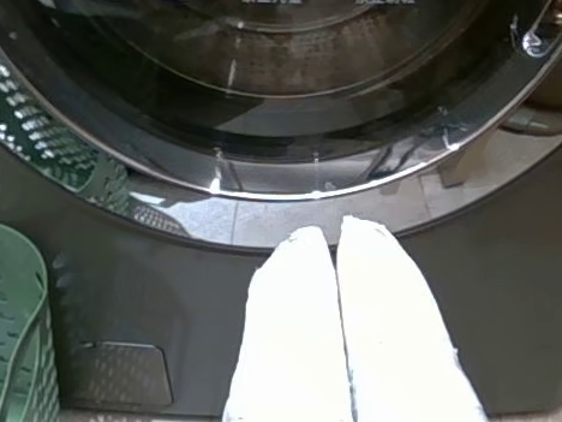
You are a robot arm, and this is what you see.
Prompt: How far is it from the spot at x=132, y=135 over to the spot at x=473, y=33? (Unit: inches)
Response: 9.9 in

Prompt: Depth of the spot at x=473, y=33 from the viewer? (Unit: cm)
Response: 54.1 cm

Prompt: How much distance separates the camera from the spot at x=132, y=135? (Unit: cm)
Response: 58.7 cm

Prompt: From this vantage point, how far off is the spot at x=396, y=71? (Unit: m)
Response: 0.556 m

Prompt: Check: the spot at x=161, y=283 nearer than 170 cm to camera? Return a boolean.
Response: true

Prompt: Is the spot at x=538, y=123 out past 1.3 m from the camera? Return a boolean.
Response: false

